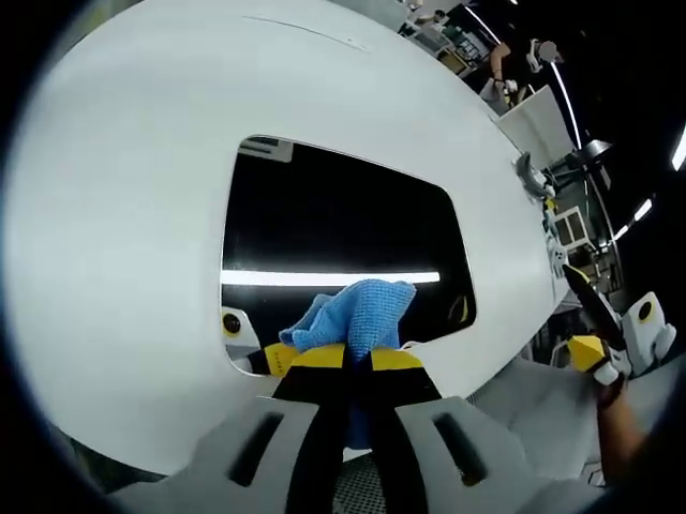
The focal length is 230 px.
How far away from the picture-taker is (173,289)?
0.319 ft

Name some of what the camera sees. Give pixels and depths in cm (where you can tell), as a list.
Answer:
- blue cleaning cloth (359, 311): 11.8 cm
- dark rectangular mirror (343, 230)
- white table (129, 161)

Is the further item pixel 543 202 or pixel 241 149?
pixel 543 202

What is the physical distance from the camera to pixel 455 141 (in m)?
0.355

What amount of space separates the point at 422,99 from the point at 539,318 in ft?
1.743

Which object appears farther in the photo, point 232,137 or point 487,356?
point 487,356

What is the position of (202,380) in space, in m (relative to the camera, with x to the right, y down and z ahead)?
(-0.082, 0.069, 0.090)

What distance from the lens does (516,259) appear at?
0.341 m

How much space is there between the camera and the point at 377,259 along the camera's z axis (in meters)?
0.169

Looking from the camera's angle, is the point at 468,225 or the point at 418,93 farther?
the point at 418,93

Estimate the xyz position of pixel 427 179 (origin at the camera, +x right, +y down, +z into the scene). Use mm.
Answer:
(89, -90, 248)

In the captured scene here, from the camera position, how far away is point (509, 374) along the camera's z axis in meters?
0.228

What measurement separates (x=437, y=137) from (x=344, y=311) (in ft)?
1.084

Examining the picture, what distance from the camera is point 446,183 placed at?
0.272m

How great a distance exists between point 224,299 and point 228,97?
179 mm

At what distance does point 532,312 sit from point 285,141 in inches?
19.26

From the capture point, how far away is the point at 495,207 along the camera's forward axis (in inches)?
13.97

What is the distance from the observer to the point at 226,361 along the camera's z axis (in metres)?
0.102
